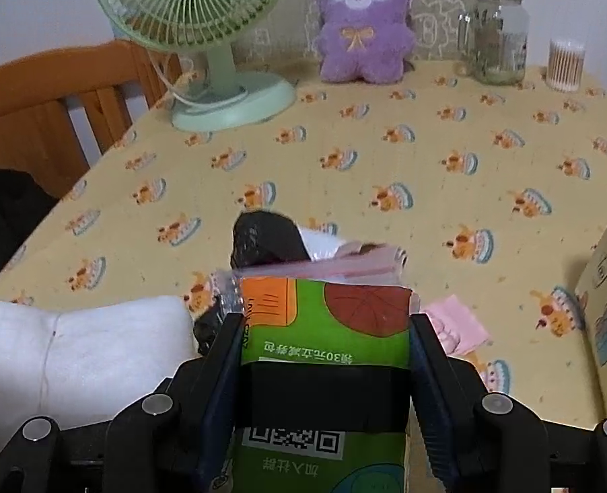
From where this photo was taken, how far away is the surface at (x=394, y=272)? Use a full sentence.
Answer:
Along the camera's viewing axis, the surface at (x=394, y=272) is 25.8cm out.
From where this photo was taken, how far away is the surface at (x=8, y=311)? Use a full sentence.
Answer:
Along the camera's viewing axis, the surface at (x=8, y=311) is 13.3cm out.
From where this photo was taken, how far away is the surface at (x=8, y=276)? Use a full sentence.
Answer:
Along the camera's viewing axis, the surface at (x=8, y=276) is 32.3cm out.
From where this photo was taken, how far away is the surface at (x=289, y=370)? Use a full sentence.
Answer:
Along the camera's viewing axis, the surface at (x=289, y=370) is 10.0cm out.
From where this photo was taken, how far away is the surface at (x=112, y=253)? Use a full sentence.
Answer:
Along the camera's viewing axis, the surface at (x=112, y=253) is 33.0cm out.
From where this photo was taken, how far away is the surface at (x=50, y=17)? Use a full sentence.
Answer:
Along the camera's viewing axis, the surface at (x=50, y=17) is 62.2cm out.
